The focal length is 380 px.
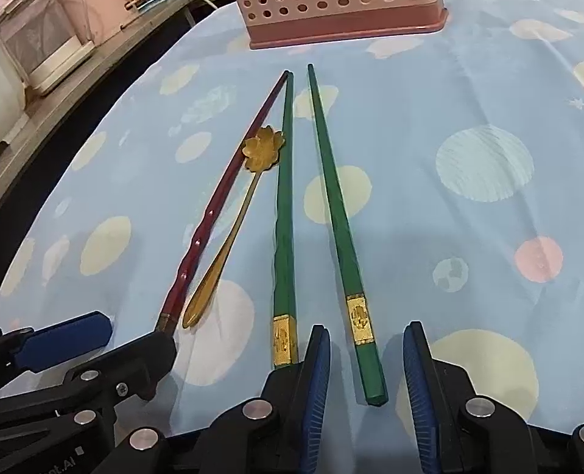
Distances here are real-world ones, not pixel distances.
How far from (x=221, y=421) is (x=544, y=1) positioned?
385 mm

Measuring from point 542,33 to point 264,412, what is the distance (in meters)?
0.288

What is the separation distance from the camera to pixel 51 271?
0.241m

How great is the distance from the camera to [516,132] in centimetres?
15.3

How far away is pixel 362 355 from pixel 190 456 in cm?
6.8

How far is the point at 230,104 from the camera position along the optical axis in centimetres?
27.1

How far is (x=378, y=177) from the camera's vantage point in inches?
6.68

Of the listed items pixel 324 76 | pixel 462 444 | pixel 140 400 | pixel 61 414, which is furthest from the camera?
pixel 324 76

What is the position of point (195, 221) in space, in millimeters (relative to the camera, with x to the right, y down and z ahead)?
(-53, -8, 203)

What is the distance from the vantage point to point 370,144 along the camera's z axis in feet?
0.607

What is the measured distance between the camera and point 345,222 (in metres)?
0.158

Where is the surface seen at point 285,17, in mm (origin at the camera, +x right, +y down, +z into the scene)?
(-13, -191, 292)

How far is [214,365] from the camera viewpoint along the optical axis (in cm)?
14.5

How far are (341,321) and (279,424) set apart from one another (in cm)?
6.2

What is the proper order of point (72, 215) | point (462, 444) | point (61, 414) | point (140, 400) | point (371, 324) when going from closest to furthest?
1. point (462, 444)
2. point (61, 414)
3. point (371, 324)
4. point (140, 400)
5. point (72, 215)

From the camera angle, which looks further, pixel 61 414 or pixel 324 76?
pixel 324 76

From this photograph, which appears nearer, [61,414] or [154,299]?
[61,414]

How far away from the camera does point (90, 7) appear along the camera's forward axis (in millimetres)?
593

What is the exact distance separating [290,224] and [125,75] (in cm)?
57.2

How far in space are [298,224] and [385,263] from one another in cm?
4.8

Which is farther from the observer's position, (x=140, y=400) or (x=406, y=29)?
(x=406, y=29)

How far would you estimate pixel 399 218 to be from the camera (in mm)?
151

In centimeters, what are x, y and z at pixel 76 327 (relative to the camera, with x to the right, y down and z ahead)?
(-10.9, 4.3, 16.2)
